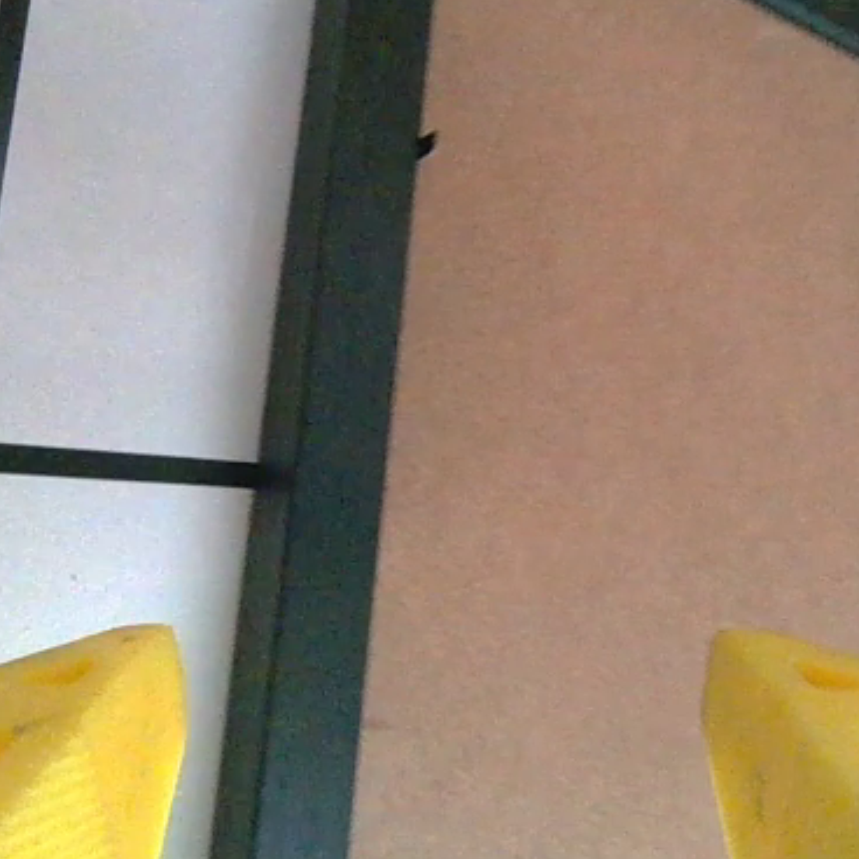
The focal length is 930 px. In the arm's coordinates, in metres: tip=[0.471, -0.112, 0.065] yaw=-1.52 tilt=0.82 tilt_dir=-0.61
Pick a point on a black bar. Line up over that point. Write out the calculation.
Black bar: pixel (281, 832)
Where the gripper would land: (269, 619)
Error right in the image ≈ 0.004 m
Error up in the image ≈ -0.029 m
Image right, in the arm's axes = (cos(yaw), sin(yaw)) = (cos(-1.52), sin(-1.52)) = (0.051, -0.999)
Image up, in the arm's axes = (-sin(yaw), cos(yaw)) = (0.999, 0.051)
Move = error right * image right + error up * image up = 0.004 * (0.051, -0.999) + (-0.029) * (0.999, 0.051) = (-0.029, -0.005) m
Target = tip + move = (0.471, -0.112) + (-0.029, -0.005) = (0.442, -0.117) m
Length of the move = sqrt((-0.029)^2 + (-0.005)^2) = 0.029 m
Already lined up (within 0.02 m)? 0.029 >= 0.02, so no
